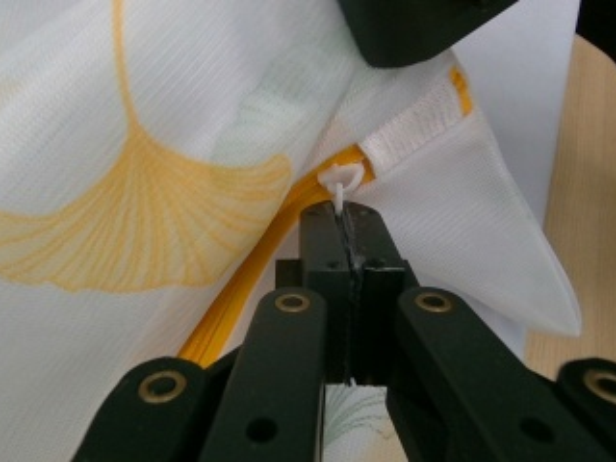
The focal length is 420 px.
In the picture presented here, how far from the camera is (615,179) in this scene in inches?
9.51

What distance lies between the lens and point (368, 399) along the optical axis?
11.0 centimetres

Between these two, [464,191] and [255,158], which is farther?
[464,191]

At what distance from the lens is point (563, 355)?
183 mm

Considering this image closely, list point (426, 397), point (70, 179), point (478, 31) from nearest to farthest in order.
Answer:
point (426, 397) → point (70, 179) → point (478, 31)

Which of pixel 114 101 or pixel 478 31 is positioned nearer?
pixel 114 101

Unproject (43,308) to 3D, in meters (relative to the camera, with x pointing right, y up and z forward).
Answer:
(-0.065, -0.019, 0.100)

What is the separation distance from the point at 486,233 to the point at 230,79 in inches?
3.98

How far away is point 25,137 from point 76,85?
0.018 metres

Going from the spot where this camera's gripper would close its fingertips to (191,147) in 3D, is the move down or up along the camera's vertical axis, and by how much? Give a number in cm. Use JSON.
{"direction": "up", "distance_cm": 2.2}

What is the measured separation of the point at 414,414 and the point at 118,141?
84 mm

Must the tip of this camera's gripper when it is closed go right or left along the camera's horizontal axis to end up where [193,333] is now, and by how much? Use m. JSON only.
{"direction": "left", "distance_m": 0.035}

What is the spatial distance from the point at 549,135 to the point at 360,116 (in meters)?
0.135

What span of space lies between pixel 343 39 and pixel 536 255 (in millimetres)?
105

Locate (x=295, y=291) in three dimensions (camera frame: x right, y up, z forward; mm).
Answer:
(-2, -11, 76)

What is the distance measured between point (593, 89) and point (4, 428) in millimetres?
335

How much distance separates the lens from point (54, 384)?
3.82 inches

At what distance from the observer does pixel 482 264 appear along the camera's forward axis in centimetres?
15.0

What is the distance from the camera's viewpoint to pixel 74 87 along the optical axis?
0.107m

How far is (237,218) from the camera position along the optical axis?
0.105 m

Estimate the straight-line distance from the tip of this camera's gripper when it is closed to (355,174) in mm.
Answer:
25

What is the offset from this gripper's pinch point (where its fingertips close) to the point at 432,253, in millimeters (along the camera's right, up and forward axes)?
(36, -6, 31)

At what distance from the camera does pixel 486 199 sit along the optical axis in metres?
0.146

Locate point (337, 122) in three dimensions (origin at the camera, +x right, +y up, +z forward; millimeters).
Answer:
(8, 30, 115)

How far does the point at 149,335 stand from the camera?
95mm

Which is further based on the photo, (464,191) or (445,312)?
(464,191)

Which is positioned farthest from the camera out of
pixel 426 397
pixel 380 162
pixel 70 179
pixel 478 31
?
pixel 478 31
